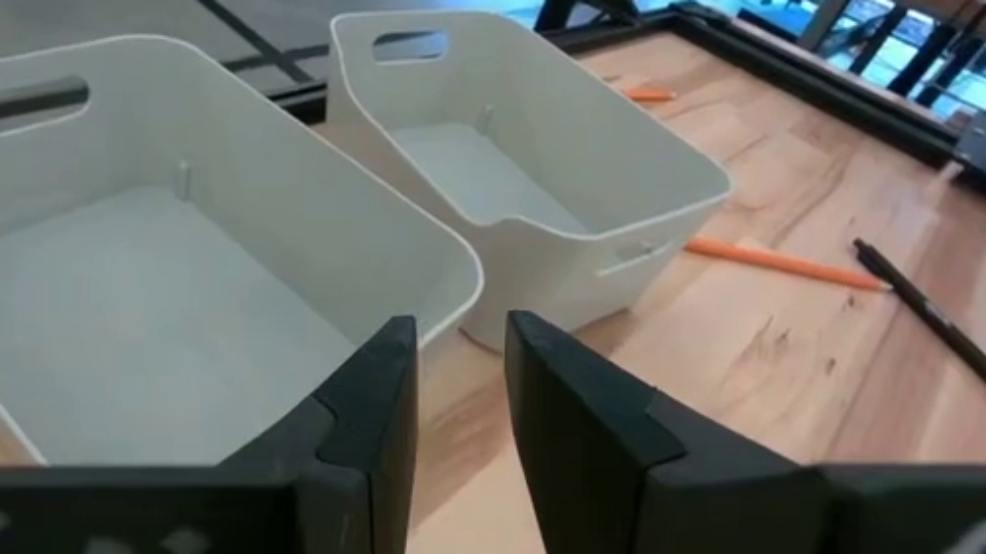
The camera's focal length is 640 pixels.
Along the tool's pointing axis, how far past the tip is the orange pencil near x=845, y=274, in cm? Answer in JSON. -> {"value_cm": 28}
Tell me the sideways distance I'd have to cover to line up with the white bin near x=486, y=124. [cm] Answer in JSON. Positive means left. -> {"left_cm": -5}
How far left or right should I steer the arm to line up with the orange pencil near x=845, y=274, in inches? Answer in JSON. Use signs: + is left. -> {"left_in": -11}
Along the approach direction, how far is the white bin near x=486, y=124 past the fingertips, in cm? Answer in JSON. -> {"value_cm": 34}
